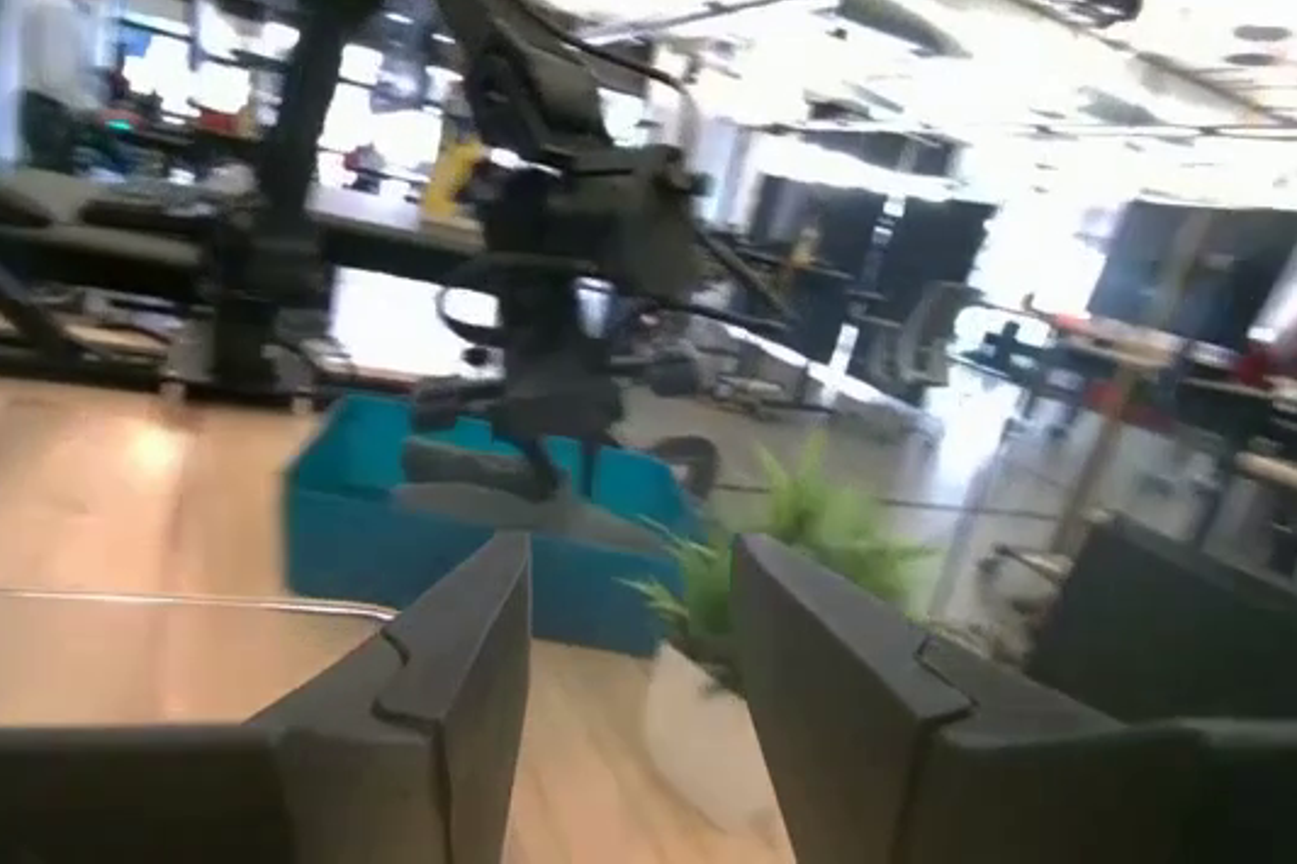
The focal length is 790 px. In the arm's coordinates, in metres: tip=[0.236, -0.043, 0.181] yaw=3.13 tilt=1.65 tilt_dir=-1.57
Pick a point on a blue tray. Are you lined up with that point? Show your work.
Blue tray: at (368, 551)
Where the gripper would land if it went straight down: below the image
Error right in the image ≈ -0.084 m
Error up in the image ≈ 0.305 m
Image right, in the arm's axes = (cos(yaw), sin(yaw)) = (cos(3.13), sin(3.13)) = (-1.000, 0.012)
Image up, in the arm's axes = (-sin(yaw), cos(yaw)) = (-0.012, -1.000)
Move = error right × image right + error up × image up = -0.084 × (-1.000, 0.012) + 0.305 × (-0.012, -1.000) = (0.080, -0.306) m
Goal = tip + move = (0.236, -0.043) + (0.080, -0.306) = (0.316, -0.349) m
Length of the move = √(0.080² + (-0.306)²) = 0.316 m
Lined up (within 0.02 m)? 0.316 ≥ 0.02, so no
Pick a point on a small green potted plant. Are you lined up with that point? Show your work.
Small green potted plant: at (823, 519)
Where the gripper would land if it went straight down: below the image
Error right in the image ≈ 0.116 m
Error up in the image ≈ 0.210 m
Image right, in the arm's axes = (cos(yaw), sin(yaw)) = (cos(3.13), sin(3.13)) = (-1.000, 0.012)
Image up, in the arm's axes = (-sin(yaw), cos(yaw)) = (-0.012, -1.000)
Move = error right × image right + error up × image up = 0.116 × (-1.000, 0.012) + 0.210 × (-0.012, -1.000) = (-0.119, -0.209) m
Goal = tip + move = (0.236, -0.043) + (-0.119, -0.209) = (0.117, -0.252) m
Length of the move = √((-0.119)² + (-0.209)²) = 0.241 m
Lined up (within 0.02 m)? 0.241 ≥ 0.02, so no
